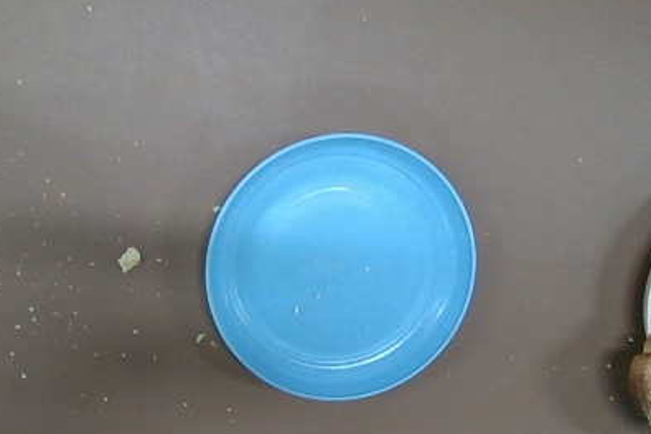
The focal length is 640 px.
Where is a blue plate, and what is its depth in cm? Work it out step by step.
Pixel: (341, 268)
Opposite edges: (206, 267), (475, 267)
Span in the image = 475 - 206 = 269 px
True span ≈ 19.9 cm
Distance = focal length × true span / span in the image = 640 × 19.9 / 269 = 47.3 cm
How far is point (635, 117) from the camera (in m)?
0.475
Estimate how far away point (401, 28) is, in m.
0.453
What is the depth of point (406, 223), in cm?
47.2
